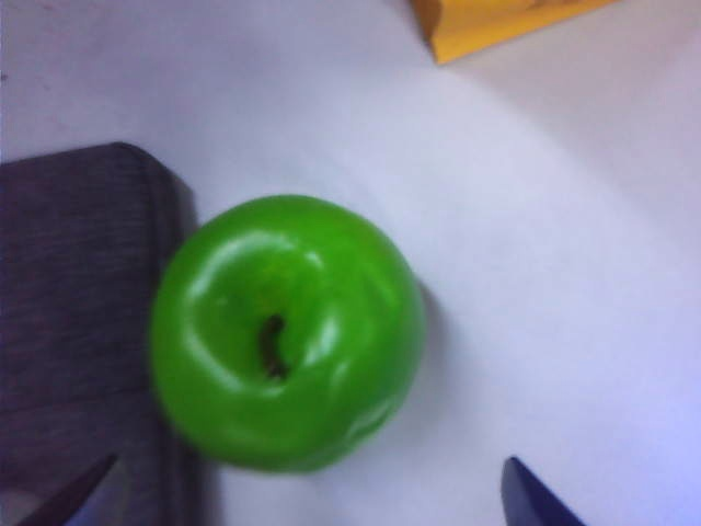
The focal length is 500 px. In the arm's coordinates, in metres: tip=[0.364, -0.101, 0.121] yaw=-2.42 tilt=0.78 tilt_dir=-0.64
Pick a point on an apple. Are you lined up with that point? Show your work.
Apple: pixel (288, 328)
Spot straight below the gripper: (346, 446)
Gap right in the image ≈ -0.013 m
Gap up in the image ≈ 0.029 m
Image right, in the arm's axes = (cos(yaw), sin(yaw)) = (cos(-2.42), sin(-2.42)) = (-0.751, -0.661)
Image up, in the arm's axes = (-sin(yaw), cos(yaw)) = (0.661, -0.751)
Move = gap right * image right + gap up * image up = -0.013 * (-0.751, -0.661) + 0.029 * (0.661, -0.751) = (0.029, -0.013) m
Goal = tip + move = (0.364, -0.101) + (0.029, -0.013) = (0.393, -0.114) m
Length of the move = sqrt(0.029^2 + (-0.013)^2) = 0.032 m
Lined up (within 0.02 m)? 0.032 >= 0.02, so no
